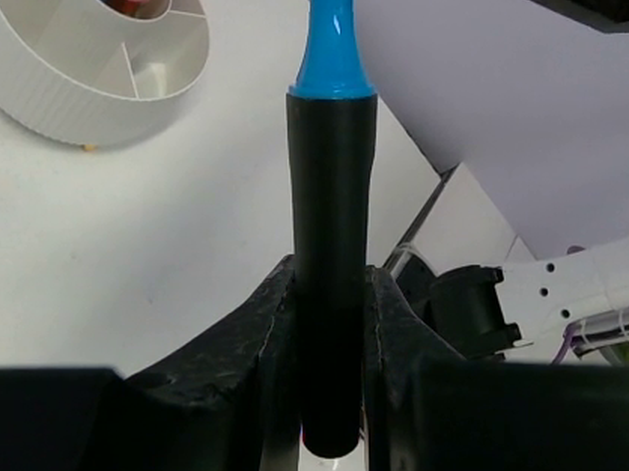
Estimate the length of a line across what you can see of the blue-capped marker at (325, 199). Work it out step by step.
True size ≈ 1.4 cm
Endpoints: (292, 199), (367, 199)
Size in the image = 367 − 292 = 75 px
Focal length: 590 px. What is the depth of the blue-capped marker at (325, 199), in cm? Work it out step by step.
Distance from the camera = focal length × true size / size in the image = 590 × 1.4 / 75 = 11.0 cm
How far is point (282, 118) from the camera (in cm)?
60.0
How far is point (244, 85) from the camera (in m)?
0.58
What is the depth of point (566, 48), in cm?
64.8
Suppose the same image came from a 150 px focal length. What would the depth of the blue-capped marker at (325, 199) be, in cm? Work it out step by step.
Distance from the camera = focal length × true size / size in the image = 150 × 1.4 / 75 = 2.8 cm
